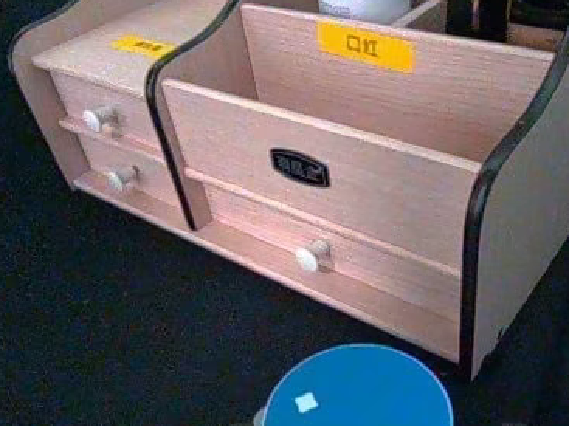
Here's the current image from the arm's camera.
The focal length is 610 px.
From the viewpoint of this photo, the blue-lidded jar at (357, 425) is 6.4 inches away.
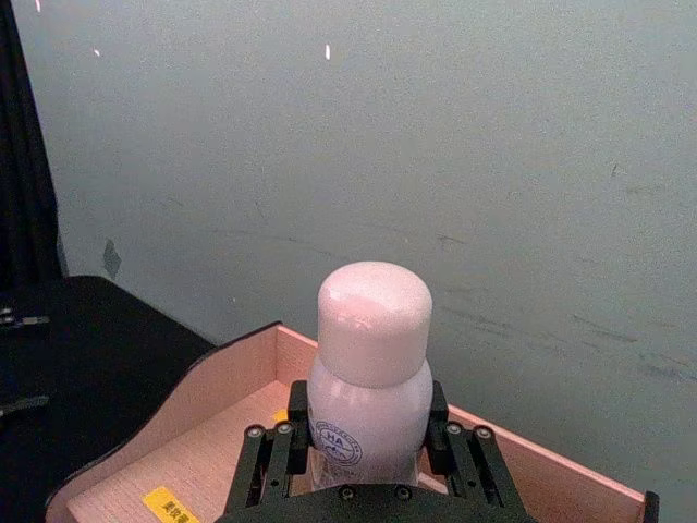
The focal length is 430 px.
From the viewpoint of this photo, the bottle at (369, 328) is 4.5 inches away.
